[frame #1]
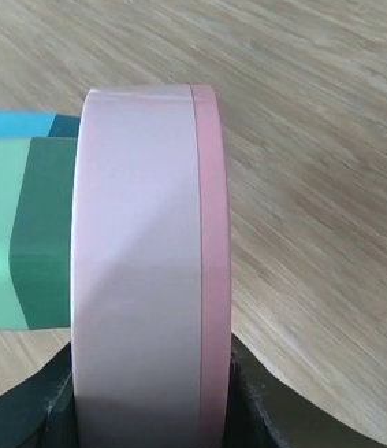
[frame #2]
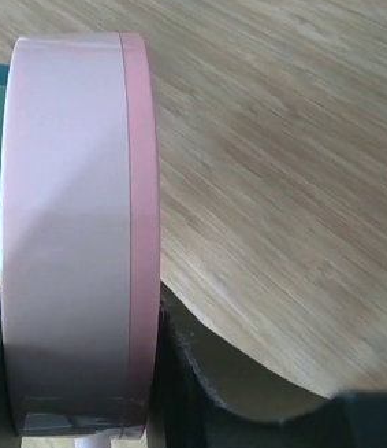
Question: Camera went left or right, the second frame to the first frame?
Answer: left

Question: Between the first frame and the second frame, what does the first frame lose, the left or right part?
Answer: right

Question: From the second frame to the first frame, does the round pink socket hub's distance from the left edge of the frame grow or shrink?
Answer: grow

